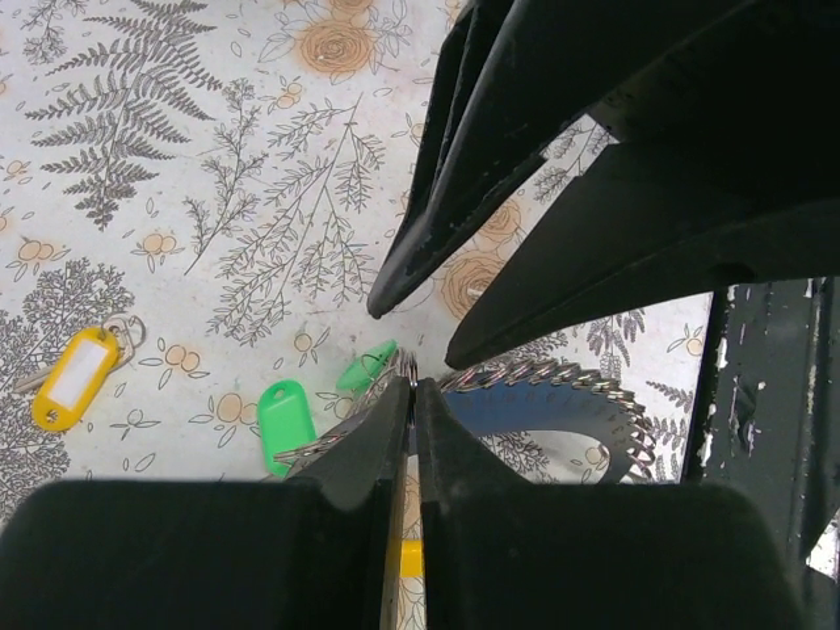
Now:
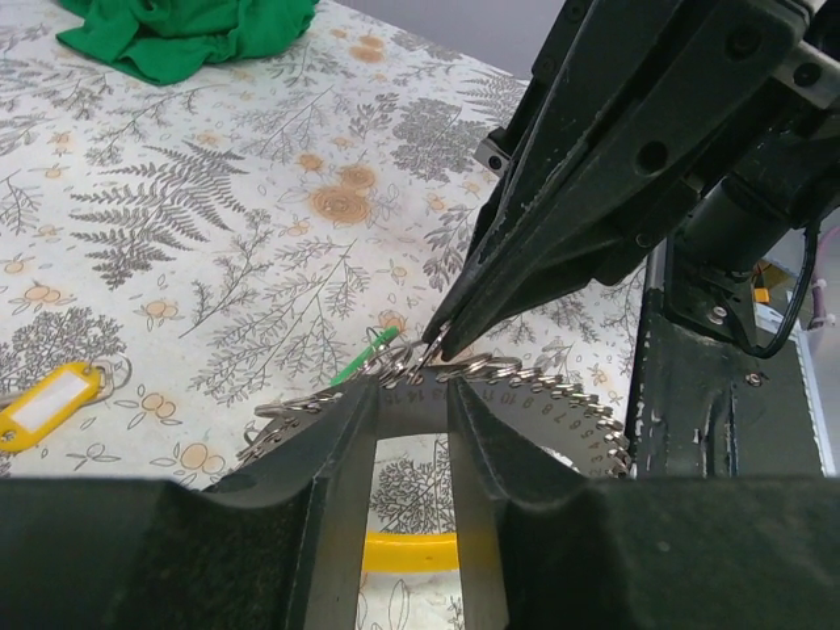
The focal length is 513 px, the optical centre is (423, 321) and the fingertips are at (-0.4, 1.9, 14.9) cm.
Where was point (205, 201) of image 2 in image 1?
[173, 84]
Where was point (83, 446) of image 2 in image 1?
[122, 415]
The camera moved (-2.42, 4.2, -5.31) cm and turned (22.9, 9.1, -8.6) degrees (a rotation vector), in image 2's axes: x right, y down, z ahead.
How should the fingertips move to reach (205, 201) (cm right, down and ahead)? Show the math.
Same point in image 1: (173, 84)
Lens distortion: small
Corrected for the turn = (173, 84) rotated by (-22.9, -9.1, 8.6) degrees = (122, 255)
Disparity in x = 122 − 205 = -83 px
Pixels from centre = 122 − 423 = -301 px
Depth = (focal length × move right − pixels from centre × move ahead) / disparity = (513 × (-2.42) − (-301) × (-5.31)) / (-83) = (-1241.46 − 1598.31) / (-83) = -2839.77 / (-83) = 34.2 cm
Right of the camera ≈ -14.7 cm
Down from the camera ≈ -8.1 cm
From the fingertips = (right, down, depth) − fingertips = (-14.7, -8.1, 34.2) − (-0.4, 1.9, 14.9) = (-14.3, -10.0, 19.3) cm
Between the fingers? no
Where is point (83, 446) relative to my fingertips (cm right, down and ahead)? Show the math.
Same point in image 1: (122, 415)
Lens distortion: small
Corrected for the turn = (122, 415) rotated by (-22.9, -9.1, 8.6) degrees = (-99, 615)
Disparity in x = -99 − 83 = -182 px
Pixels from centre = -99 − 423 = -522 px
Depth = (focal length × move right − pixels from centre × move ahead) / disparity = (513 × (-2.42) − (-522) × (-5.31)) / (-182) = (-1241.46 − 2771.82) / (-182) = -4013.28 / (-182) = 22.1 cm
Right of the camera ≈ -14.9 cm
Down from the camera ≈ 5.5 cm
From the fingertips = (right, down, depth) − fingertips = (-14.9, 5.5, 22.1) − (-0.4, 1.9, 14.9) = (-14.5, 3.6, 7.2) cm
Between the fingers? no
